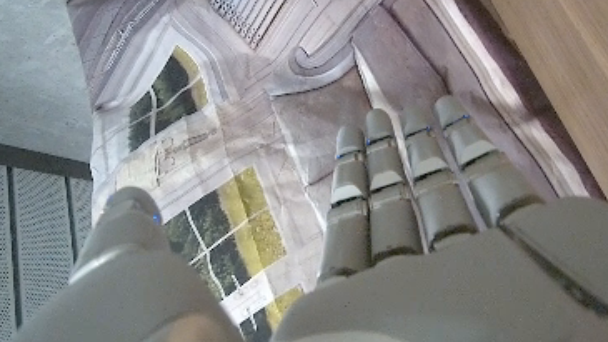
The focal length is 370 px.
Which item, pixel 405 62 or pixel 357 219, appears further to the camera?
pixel 405 62

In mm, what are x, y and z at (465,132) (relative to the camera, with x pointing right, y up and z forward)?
(63, 14, 138)

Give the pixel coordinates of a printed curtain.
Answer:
(247, 45)

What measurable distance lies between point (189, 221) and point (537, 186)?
1.716ft

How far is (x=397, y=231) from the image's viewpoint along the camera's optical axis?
0.117 meters

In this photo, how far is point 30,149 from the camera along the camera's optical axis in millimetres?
1562

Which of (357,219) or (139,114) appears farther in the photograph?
(139,114)

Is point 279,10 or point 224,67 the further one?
point 224,67

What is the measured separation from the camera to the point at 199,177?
25.26 inches

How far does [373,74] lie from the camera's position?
608 millimetres

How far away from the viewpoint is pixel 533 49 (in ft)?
1.436

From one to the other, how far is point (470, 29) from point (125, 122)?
69.4 cm

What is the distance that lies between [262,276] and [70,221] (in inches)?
50.35

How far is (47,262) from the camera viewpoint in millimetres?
1413

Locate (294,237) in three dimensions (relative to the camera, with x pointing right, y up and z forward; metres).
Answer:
(-0.011, -0.089, 0.552)

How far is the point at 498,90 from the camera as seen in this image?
51.3 cm

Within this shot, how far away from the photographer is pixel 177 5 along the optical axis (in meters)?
0.772

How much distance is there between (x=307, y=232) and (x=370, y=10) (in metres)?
0.338
